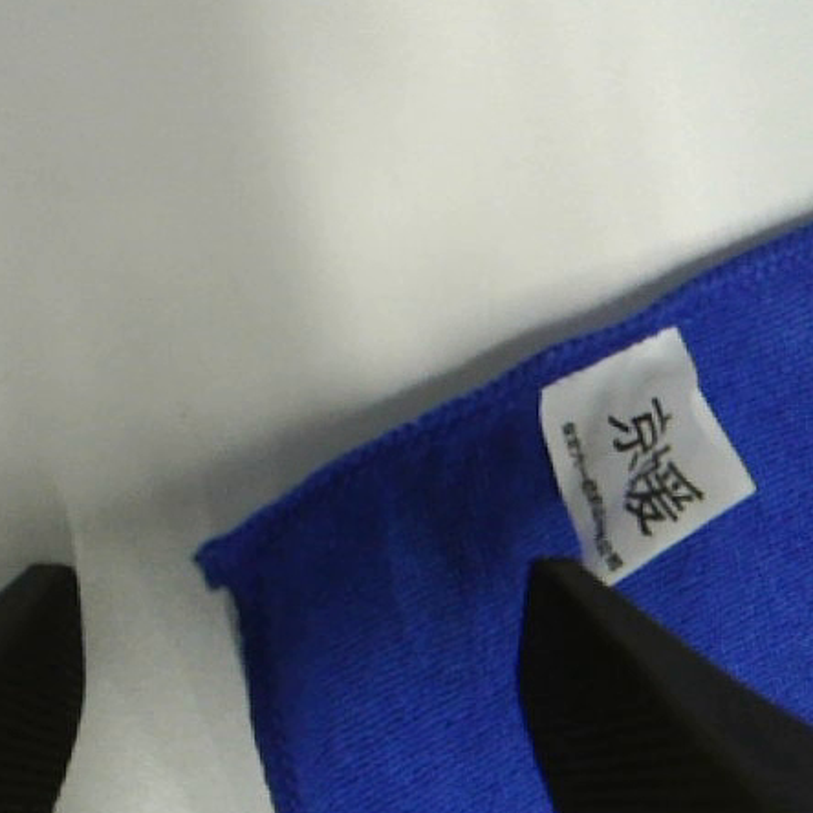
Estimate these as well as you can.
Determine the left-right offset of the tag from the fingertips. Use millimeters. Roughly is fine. 52 millimetres right.
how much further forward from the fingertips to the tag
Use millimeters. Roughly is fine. ~20 millimetres.
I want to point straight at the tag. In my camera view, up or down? Up.
